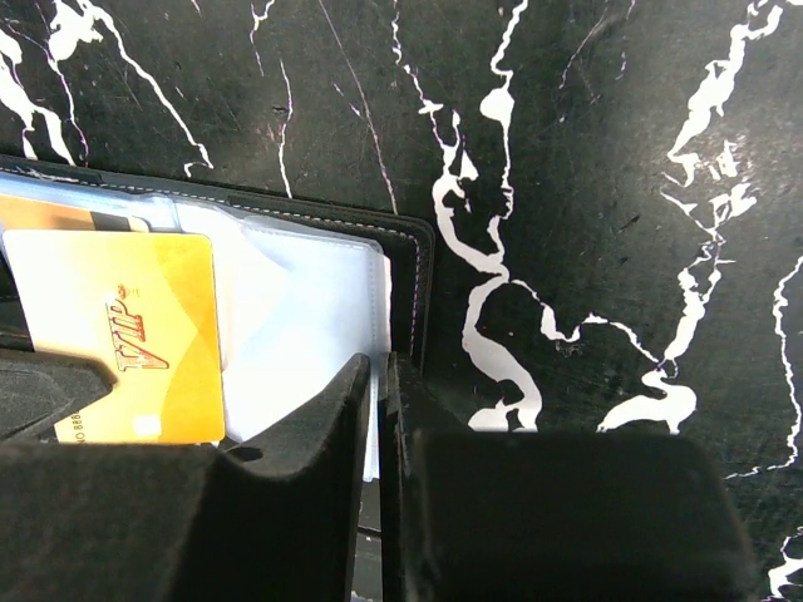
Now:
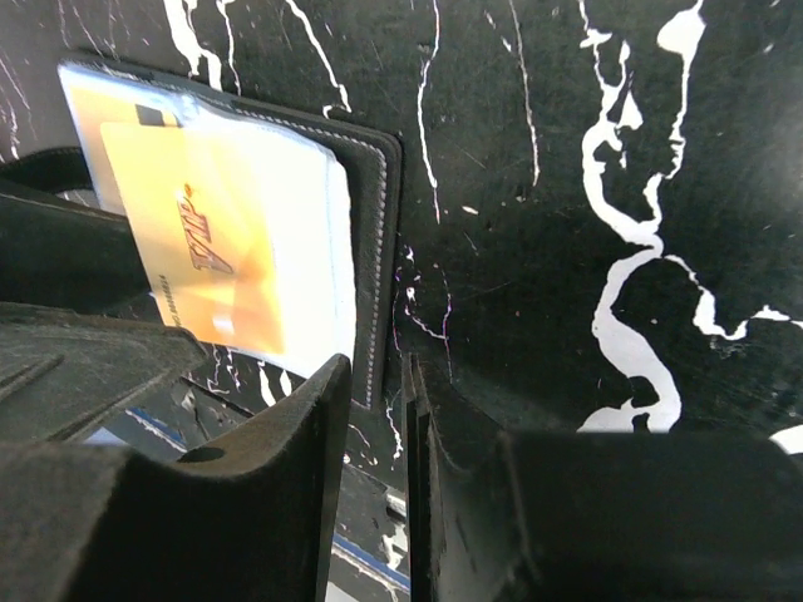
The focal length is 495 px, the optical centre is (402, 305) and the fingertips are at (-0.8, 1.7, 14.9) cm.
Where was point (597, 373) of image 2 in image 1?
[472, 381]
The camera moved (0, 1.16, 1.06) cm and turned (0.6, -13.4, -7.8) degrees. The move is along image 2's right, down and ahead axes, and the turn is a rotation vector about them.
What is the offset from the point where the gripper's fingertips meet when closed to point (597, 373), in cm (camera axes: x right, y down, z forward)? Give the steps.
In image 1: (472, 381)
Lens distortion: small
With the camera's turn undone = (472, 381) rotated by (-0.6, 13.4, 7.8) degrees = (584, 409)
Parallax in y = 409 − 373 = 36 px
Pixels from centre = 409 − 305 = 104 px
Depth = (focal length × move down − pixels from centre × move ahead) / parallax = (495 × 1.16 − 104 × 1.06) / 36 = (574.2 − 110.24) / 36 = 463.96 / 36 = 12.9 cm
Right of the camera = (x − centre x) × depth / focal length = (597 − 402) × 12.9 / 495 = 5.1 cm
Down from the camera = (y − centre y) × depth / focal length = (373 − 305) × 12.9 / 495 = 1.8 cm
From the fingertips = (right, down, depth) − fingertips = (5.1, 1.8, 12.9) − (-0.8, 1.7, 14.9) = (5.9, 0.1, -2.0) cm
Between the fingers? no
